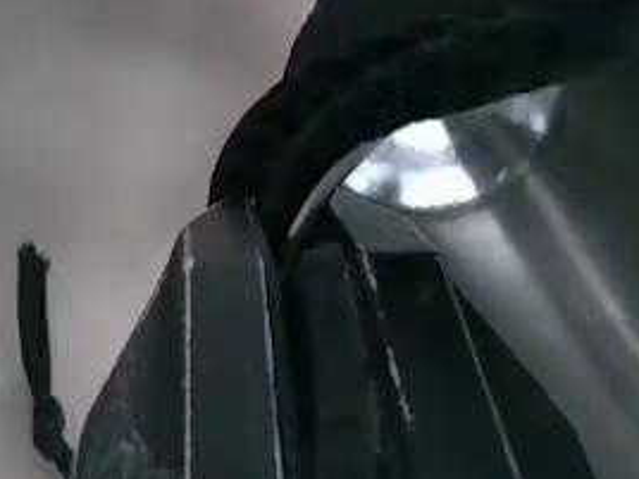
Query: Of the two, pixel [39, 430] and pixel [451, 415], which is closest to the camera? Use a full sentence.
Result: In this photo, of pixel [39, 430] and pixel [451, 415], the one closer to the camera is pixel [451, 415].
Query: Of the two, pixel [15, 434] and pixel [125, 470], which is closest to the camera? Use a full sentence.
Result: In this photo, of pixel [15, 434] and pixel [125, 470], the one closer to the camera is pixel [125, 470].
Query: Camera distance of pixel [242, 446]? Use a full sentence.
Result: From where the picture was taken, pixel [242, 446] is about 0.063 metres away.
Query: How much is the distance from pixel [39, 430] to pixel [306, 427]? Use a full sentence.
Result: From pixel [39, 430] to pixel [306, 427] it is 0.071 metres.
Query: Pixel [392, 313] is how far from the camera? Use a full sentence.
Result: In this image, the depth of pixel [392, 313] is roughly 0.073 metres.
